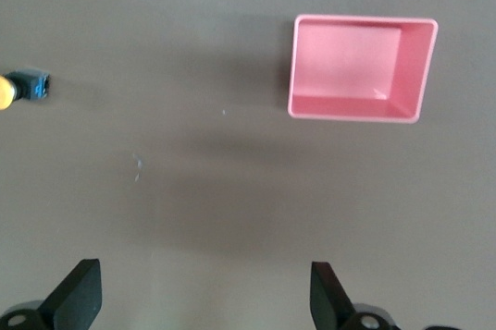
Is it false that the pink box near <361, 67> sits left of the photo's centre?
yes
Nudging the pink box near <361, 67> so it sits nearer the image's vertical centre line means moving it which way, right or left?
left
